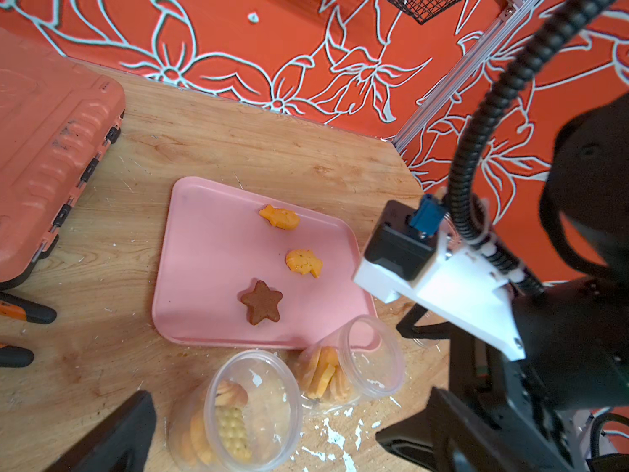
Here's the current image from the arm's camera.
Counting pixel columns from the left edge, does the case at (x=1, y=121) come after the middle column?
a. yes
b. no
Answer: b.
Which vertical edge of the frame is not the closest one to the case at (x=1, y=121), left or right?
a. left
b. right
Answer: b.
